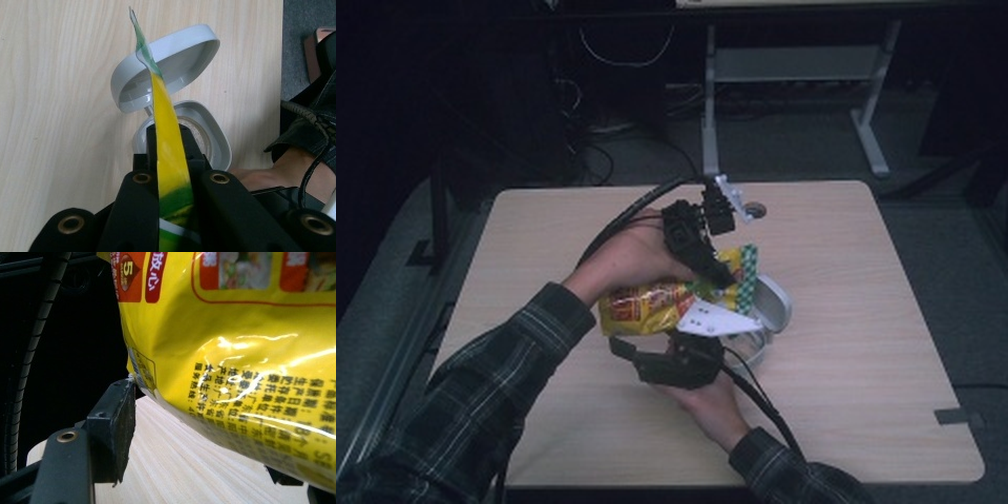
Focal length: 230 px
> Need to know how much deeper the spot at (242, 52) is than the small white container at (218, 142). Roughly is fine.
about 14 cm
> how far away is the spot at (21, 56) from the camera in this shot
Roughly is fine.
about 28 cm
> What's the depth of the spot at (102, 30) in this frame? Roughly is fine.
about 31 cm
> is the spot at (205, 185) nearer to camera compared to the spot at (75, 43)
yes
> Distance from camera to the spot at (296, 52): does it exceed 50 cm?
yes
